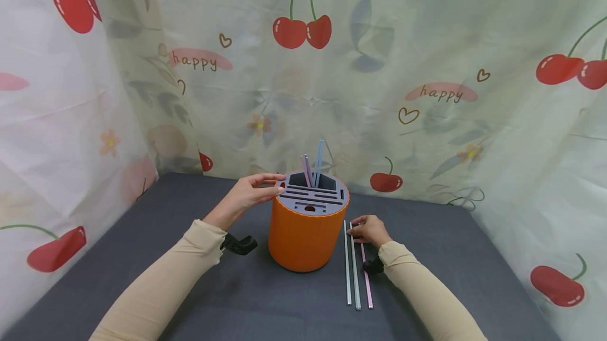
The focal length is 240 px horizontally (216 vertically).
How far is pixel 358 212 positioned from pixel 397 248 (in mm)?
270

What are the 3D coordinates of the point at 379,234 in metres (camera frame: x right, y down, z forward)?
(0.172, 0.159, 0.529)

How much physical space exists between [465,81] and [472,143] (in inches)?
7.90

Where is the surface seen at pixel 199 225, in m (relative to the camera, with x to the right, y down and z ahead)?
(-0.167, 0.097, 0.379)

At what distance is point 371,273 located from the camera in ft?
1.760

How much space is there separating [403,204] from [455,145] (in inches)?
10.15

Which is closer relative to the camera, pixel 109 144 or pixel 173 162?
pixel 109 144

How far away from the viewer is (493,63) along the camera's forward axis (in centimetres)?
53.5

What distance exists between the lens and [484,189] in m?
0.740

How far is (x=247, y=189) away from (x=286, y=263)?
21.9 centimetres

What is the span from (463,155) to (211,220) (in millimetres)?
698

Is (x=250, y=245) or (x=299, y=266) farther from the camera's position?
(x=299, y=266)

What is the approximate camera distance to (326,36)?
51.1 centimetres

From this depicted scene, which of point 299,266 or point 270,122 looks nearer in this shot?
point 299,266

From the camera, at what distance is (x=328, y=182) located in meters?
0.509

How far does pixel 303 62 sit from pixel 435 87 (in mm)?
325

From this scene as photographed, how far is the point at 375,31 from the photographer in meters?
0.520

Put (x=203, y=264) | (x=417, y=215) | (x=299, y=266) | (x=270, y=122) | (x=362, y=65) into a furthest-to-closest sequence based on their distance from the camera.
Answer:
(x=417, y=215) → (x=270, y=122) → (x=362, y=65) → (x=299, y=266) → (x=203, y=264)

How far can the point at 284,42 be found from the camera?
54.4cm

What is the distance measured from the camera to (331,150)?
2.359ft

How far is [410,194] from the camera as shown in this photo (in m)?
0.784

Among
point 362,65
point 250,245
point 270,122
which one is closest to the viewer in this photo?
point 250,245

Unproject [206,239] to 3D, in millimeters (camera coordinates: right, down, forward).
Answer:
(-150, 118, 367)
